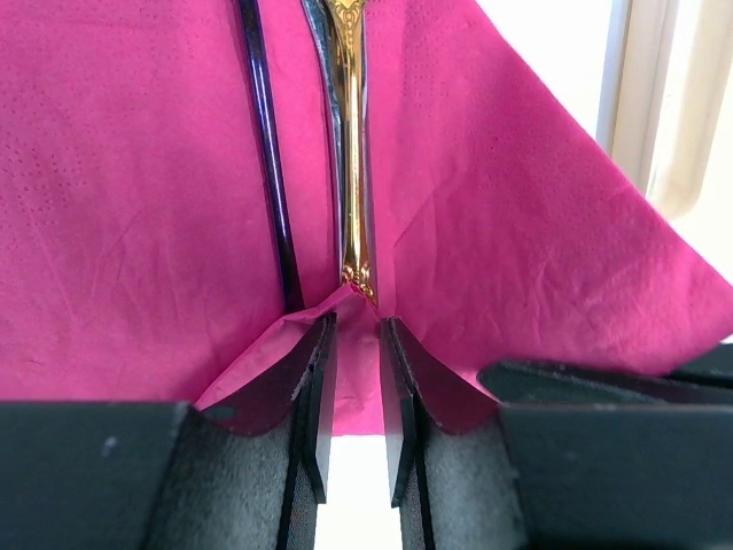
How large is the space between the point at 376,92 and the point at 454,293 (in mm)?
71

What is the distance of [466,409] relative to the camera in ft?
0.255

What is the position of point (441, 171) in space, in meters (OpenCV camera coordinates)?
(0.025, -0.034, 0.149)

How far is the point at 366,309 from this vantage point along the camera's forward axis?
15.5cm

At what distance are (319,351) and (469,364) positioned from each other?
6.8 centimetres

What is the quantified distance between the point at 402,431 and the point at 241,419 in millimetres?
27

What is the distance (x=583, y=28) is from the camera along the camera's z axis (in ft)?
0.561

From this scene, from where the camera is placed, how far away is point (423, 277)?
0.159 metres

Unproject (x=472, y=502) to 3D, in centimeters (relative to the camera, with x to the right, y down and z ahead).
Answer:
(1.1, 2.3, 4.5)

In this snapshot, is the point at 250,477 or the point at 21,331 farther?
the point at 21,331

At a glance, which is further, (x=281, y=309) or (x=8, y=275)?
(x=281, y=309)

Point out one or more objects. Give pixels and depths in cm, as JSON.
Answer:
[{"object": "thin magenta paper napkin", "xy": [515, 229], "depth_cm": 14.9}, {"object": "slim metal utensils", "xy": [352, 171], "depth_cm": 13.8}]

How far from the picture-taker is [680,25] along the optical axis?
0.172 metres

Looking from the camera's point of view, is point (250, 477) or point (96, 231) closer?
point (250, 477)

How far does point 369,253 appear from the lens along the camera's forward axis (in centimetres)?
15.0

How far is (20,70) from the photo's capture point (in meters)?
0.096

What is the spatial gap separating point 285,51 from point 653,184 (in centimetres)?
17.1

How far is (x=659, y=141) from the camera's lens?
19.0 centimetres
